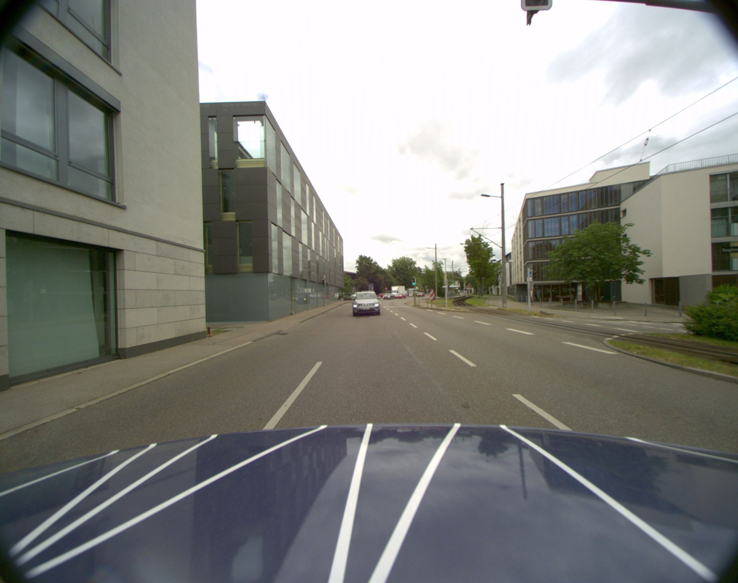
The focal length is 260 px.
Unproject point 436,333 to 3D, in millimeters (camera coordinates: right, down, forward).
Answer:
(2602, 1529, 10135)

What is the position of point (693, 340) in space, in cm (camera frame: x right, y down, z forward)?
(995, 141, 799)

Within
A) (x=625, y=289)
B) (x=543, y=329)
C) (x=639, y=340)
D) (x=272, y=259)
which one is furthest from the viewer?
(x=625, y=289)

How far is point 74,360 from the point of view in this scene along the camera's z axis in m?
5.77

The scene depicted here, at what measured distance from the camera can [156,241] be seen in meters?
7.61

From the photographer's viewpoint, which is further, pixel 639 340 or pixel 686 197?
pixel 686 197

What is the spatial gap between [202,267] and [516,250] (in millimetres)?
58355

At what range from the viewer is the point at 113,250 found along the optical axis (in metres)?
6.33

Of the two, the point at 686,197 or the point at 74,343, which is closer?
the point at 74,343

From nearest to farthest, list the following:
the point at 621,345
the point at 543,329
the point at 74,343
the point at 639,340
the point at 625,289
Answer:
the point at 74,343 < the point at 621,345 < the point at 639,340 < the point at 543,329 < the point at 625,289

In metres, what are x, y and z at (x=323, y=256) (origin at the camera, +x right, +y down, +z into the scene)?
(-5.93, -4.69, 32.30)

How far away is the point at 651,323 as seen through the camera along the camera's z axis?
13901 millimetres

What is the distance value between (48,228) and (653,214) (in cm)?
3657

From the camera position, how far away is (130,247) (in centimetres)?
679

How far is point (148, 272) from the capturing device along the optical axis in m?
7.30

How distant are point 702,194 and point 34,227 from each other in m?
37.1

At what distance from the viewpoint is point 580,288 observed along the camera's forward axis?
97.7 feet

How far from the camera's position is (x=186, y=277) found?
8.80m

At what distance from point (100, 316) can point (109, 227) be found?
2.34 metres

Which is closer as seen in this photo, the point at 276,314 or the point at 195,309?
the point at 195,309

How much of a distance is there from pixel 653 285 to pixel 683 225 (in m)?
5.41

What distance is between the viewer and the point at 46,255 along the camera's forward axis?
545 cm

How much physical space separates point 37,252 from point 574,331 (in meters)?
15.9
